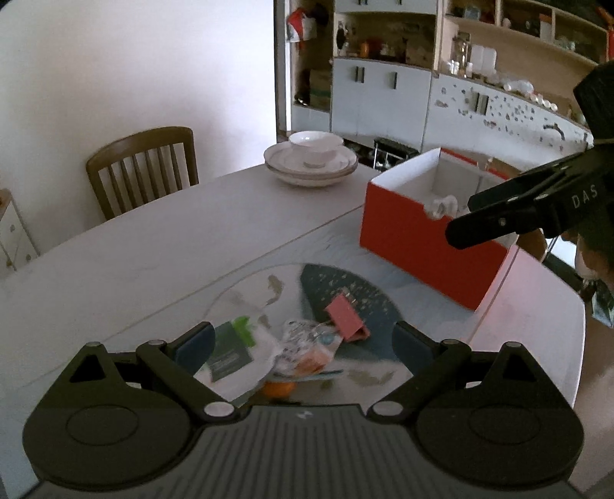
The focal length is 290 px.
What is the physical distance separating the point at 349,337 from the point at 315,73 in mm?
2722

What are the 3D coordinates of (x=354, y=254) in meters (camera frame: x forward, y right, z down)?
(0.391, 0.068, 0.002)

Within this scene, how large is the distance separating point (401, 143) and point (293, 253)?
1.98 meters

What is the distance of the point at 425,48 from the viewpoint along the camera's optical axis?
5.166 ft

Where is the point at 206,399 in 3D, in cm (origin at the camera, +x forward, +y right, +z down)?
(6.2, -2.5, 3.7)

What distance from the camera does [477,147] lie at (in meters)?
1.53

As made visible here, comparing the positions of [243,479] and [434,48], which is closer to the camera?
[243,479]

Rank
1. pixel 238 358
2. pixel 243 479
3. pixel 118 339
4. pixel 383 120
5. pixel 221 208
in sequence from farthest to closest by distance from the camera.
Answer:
pixel 383 120, pixel 221 208, pixel 118 339, pixel 238 358, pixel 243 479

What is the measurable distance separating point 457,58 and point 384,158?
41.00 inches

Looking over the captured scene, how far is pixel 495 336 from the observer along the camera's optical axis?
278 mm

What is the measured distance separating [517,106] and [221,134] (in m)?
1.69

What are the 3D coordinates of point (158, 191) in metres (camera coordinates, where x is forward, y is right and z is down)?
(0.998, -0.587, -0.244)

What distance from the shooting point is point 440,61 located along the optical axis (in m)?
1.48

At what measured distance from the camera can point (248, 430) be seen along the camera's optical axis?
51 millimetres

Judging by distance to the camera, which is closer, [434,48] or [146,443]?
[146,443]

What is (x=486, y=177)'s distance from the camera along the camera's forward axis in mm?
435

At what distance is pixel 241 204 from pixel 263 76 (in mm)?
926

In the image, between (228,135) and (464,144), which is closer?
(228,135)

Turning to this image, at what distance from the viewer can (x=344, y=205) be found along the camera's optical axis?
0.49 metres

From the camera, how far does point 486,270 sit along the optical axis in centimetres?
27.3

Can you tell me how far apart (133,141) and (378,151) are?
5.806 feet

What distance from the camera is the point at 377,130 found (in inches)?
83.41

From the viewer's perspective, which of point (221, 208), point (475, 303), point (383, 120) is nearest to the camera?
point (475, 303)
